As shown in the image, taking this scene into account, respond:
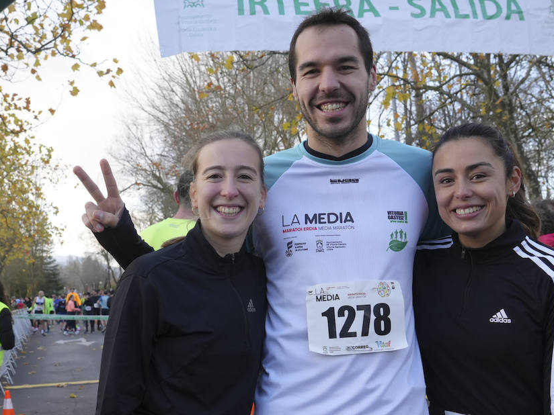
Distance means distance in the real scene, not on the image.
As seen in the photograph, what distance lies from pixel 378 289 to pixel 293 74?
0.89 m

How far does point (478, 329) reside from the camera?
8.07 ft

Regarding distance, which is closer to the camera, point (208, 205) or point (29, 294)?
point (208, 205)

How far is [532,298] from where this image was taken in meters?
2.42

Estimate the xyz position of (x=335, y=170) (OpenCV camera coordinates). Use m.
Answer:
(0.22, -0.14, 2.70)

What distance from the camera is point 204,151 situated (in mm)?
2652

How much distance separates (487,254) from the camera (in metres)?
2.57

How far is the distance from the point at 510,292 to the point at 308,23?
1204 mm

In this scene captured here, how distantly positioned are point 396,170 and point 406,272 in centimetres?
39

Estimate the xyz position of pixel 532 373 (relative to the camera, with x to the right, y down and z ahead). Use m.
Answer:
(0.85, 0.55, 2.42)

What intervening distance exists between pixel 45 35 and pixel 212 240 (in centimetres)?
918

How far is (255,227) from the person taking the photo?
2.75m

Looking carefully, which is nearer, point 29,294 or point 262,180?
point 262,180

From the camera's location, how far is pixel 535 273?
2.45 meters

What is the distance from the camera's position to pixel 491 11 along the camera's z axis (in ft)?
19.1

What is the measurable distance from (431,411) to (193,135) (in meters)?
25.7

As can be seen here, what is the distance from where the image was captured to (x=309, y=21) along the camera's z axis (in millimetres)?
2722

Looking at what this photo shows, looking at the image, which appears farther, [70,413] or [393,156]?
[70,413]

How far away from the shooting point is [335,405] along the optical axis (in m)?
2.37

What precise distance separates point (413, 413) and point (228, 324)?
26.4 inches

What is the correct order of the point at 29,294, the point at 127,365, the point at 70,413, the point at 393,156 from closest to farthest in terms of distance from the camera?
the point at 127,365
the point at 393,156
the point at 70,413
the point at 29,294

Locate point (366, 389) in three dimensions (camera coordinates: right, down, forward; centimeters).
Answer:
(29, 59, 238)

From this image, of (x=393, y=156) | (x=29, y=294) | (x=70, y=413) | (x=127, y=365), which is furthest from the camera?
(x=29, y=294)
